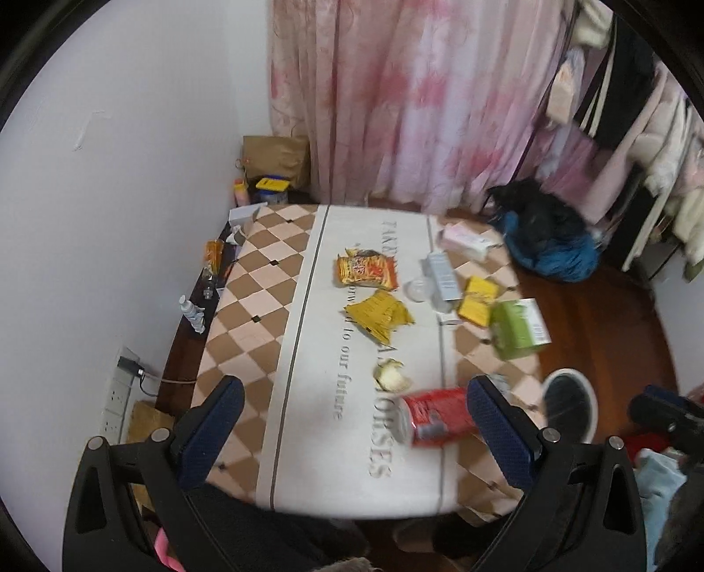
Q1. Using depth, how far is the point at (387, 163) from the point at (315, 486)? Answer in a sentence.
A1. Measured in 3D, the distance from the point at (387, 163) to the point at (315, 486) is 1.220 meters.

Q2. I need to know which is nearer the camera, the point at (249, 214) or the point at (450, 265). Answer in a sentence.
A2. In the depth comparison of the point at (249, 214) and the point at (450, 265), the closer one is the point at (450, 265).

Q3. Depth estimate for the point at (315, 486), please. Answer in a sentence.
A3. The point at (315, 486) lies at roughly 0.284 meters from the camera.

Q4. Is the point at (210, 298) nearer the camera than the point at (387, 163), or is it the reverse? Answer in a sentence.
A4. Between the point at (387, 163) and the point at (210, 298), the nearer to the camera turns out to be the point at (210, 298).

